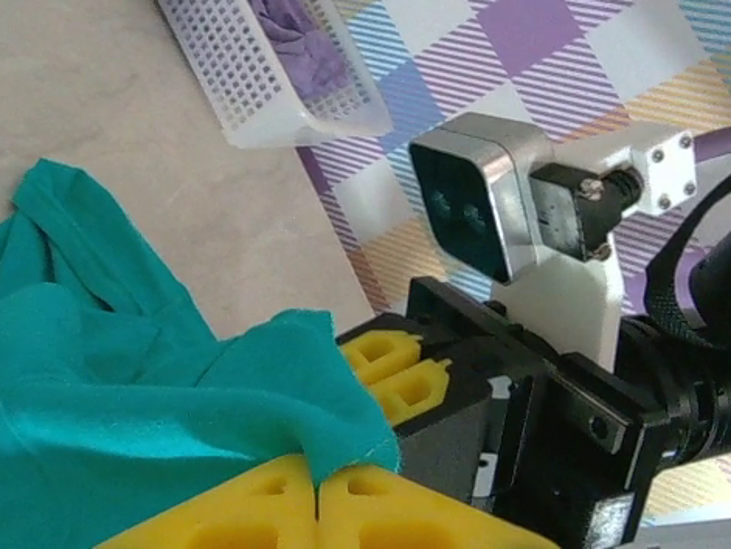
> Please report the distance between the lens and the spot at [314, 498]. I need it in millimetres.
76 millimetres
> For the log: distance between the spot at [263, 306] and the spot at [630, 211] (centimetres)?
41.7 centimetres
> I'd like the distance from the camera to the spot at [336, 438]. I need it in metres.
0.087 metres
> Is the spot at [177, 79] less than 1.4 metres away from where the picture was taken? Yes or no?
yes
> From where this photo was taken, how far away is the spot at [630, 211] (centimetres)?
16.8 centimetres
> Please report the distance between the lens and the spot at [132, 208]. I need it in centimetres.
45.5 centimetres
